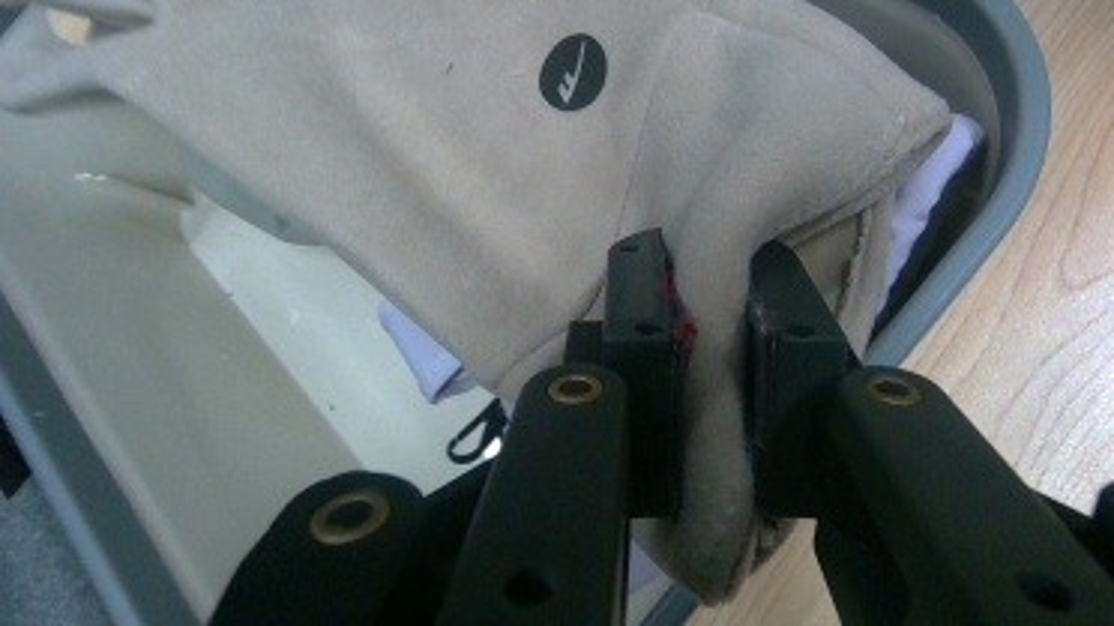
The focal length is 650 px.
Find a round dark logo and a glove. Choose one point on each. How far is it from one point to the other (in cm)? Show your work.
Round dark logo: at (576, 67), depth: about 12.9 cm
Glove: at (495, 88), depth: about 13.1 cm
Offset in the image plane: about 1.7 cm
Depth offset = 13.1 - 12.9 = 0.2 cm
Straight-line distance = sqrt(offset in the image plane^2 + depth offset^2) = sqrt(1.7^2 + 0.2^2) = 1.7 cm
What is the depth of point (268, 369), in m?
0.224
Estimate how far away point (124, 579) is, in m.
0.130
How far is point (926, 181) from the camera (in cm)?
9.7
